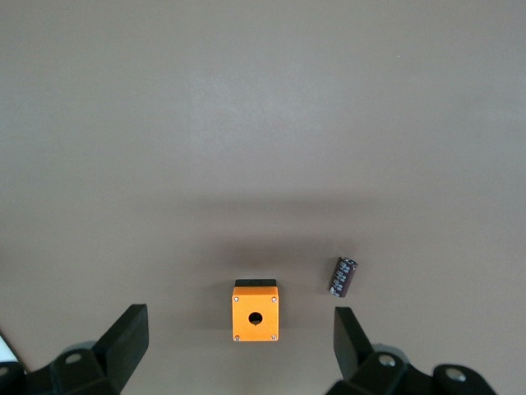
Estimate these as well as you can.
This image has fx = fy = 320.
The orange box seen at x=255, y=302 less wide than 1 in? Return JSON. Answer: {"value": false}
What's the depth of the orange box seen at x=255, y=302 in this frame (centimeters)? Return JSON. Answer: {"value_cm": 50.0}
